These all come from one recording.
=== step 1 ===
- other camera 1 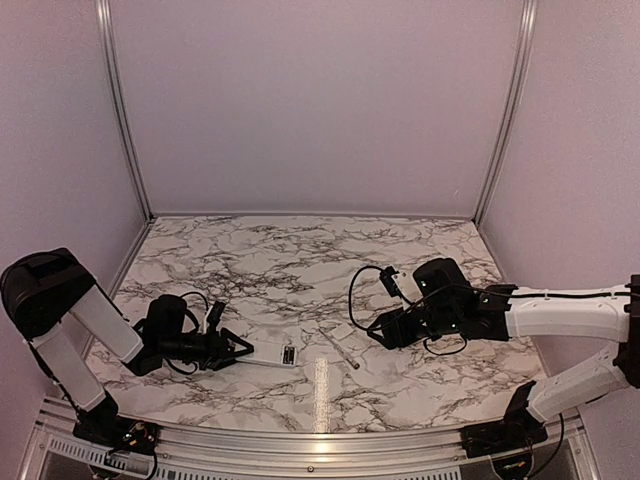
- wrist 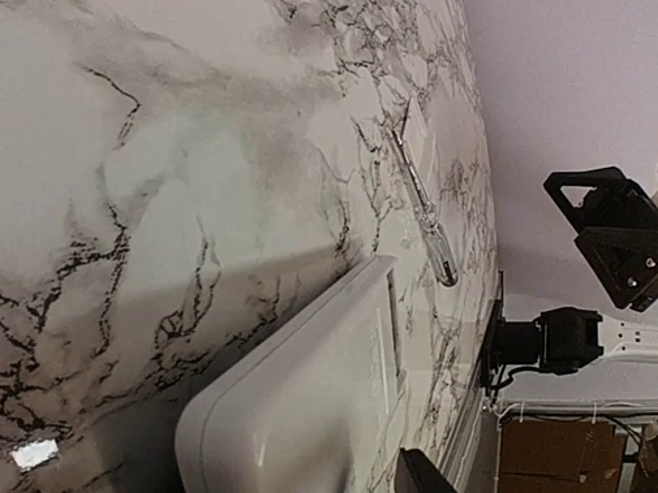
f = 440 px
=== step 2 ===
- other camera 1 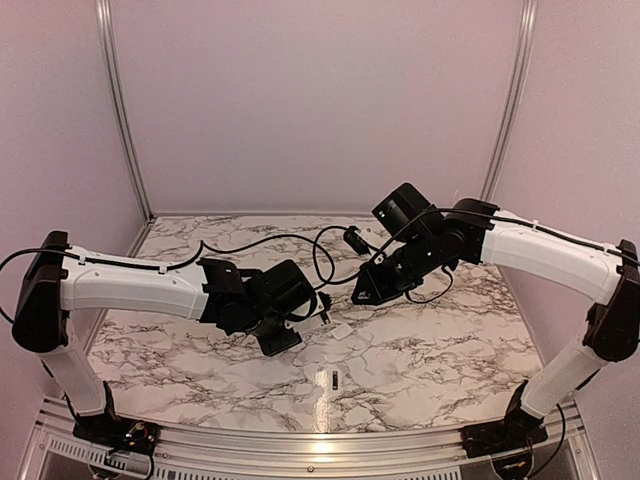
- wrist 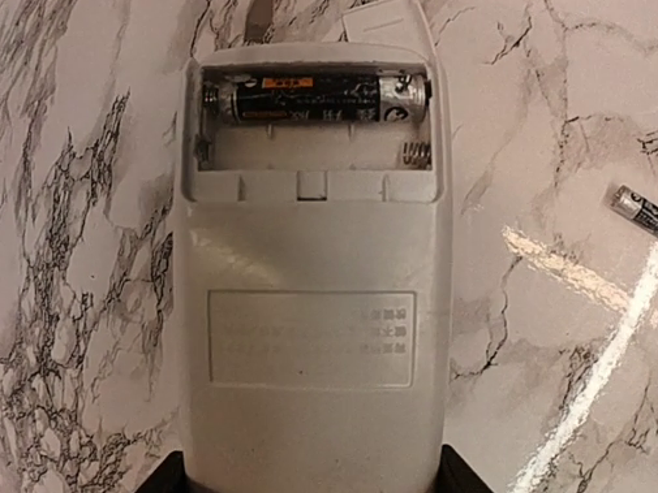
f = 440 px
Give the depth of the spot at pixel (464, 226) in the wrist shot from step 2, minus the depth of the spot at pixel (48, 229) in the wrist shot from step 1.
10.3 centimeters
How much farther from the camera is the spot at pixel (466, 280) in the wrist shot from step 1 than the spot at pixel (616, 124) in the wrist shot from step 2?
27.2 centimeters
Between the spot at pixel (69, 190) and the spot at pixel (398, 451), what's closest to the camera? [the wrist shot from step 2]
The spot at pixel (398, 451)
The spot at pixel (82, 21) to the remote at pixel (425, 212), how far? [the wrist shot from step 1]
Approximately 23.7 centimeters
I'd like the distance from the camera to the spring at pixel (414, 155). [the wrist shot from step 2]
Approximately 8.7 centimeters
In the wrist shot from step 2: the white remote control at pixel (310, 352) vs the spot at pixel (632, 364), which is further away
The spot at pixel (632, 364)
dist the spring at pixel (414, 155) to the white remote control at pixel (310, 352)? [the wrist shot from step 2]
Approximately 4.4 centimeters
